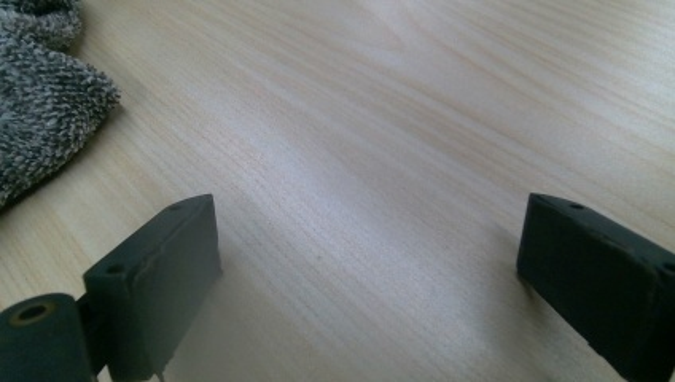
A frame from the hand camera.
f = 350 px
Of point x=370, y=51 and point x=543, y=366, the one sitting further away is point x=370, y=51.
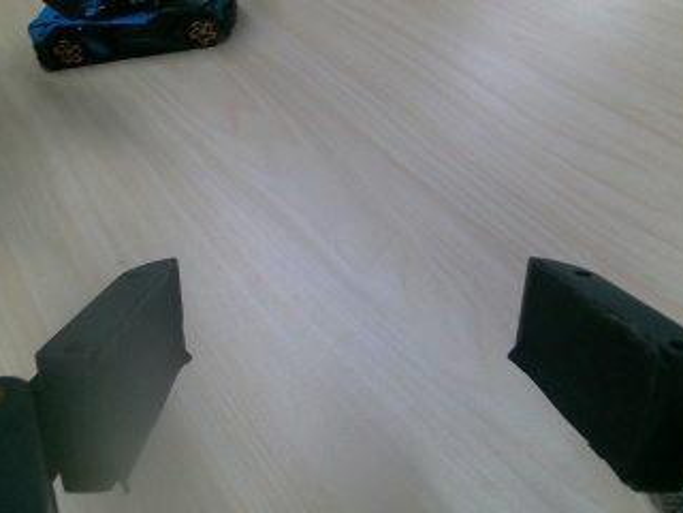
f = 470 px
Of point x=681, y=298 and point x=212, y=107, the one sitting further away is point x=212, y=107.
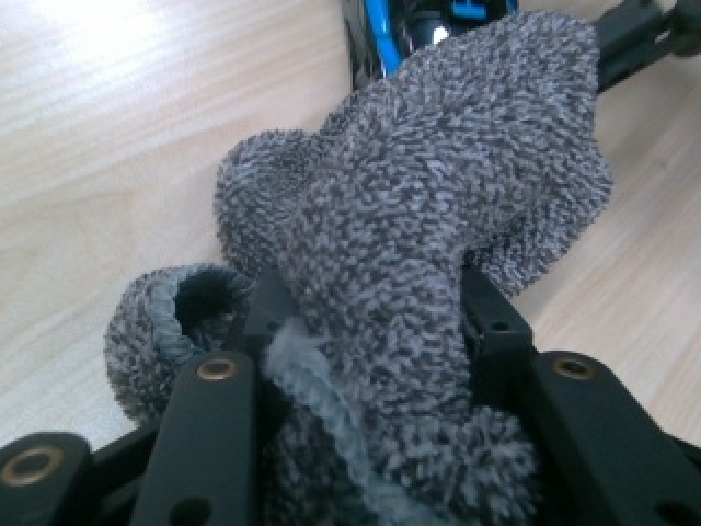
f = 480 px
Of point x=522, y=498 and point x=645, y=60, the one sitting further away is point x=645, y=60.
